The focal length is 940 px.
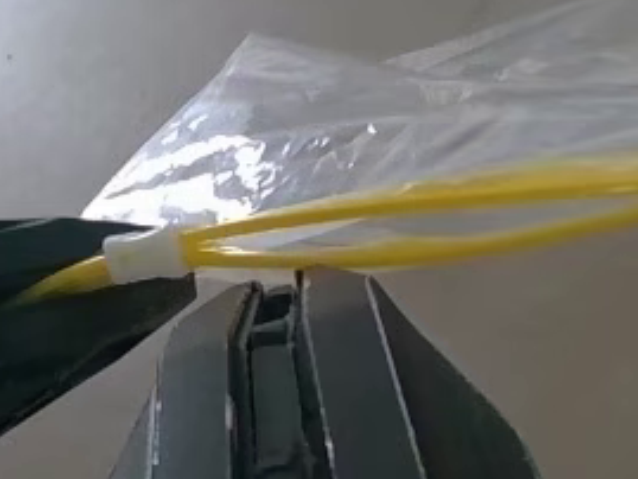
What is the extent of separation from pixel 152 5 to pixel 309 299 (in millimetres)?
313

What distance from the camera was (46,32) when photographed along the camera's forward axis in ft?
1.306

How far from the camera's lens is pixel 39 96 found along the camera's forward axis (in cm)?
36.1

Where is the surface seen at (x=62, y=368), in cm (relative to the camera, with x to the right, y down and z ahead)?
(-3.3, 1.6, 11.8)

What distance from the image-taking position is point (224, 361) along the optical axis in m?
0.079

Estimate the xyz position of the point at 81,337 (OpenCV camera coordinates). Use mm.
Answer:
(-29, 12, 115)

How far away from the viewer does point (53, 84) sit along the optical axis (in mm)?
363

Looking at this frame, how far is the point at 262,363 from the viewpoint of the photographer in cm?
7.9

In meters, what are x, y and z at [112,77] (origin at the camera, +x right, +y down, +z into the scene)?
(-0.078, -0.062, 0.349)

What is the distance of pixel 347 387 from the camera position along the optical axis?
7.2cm

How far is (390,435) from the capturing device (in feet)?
0.223

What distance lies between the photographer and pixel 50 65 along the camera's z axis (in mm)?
375

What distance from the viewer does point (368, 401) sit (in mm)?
71
